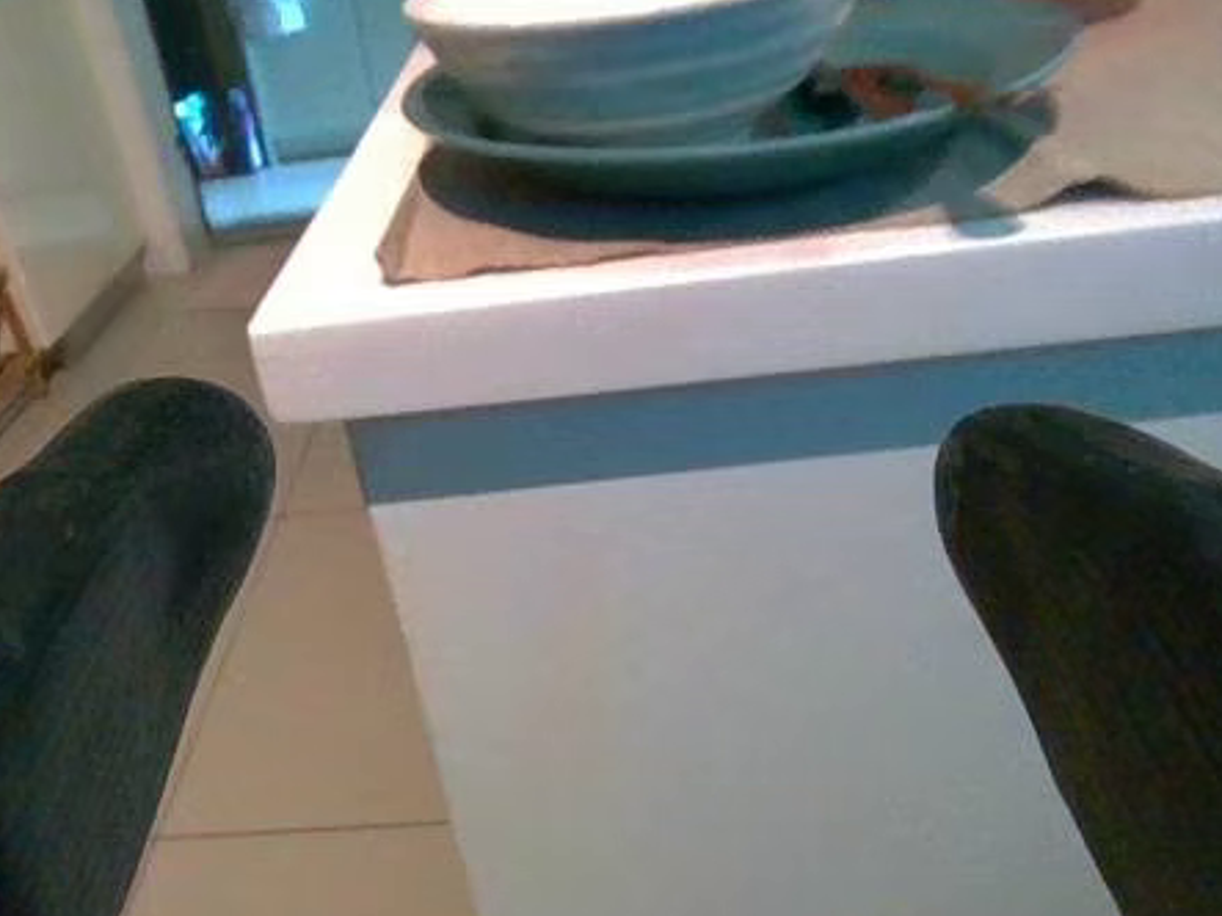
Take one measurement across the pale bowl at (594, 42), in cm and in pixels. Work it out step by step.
Physical span ≈ 12.6 cm
Edge pixels: (435, 61), (851, 13)
Apparent span = √((851 - 435)² + (61 - 13)²) = 419 px
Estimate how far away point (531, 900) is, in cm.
46.0
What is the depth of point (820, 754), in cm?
40.6
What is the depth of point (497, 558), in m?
0.37
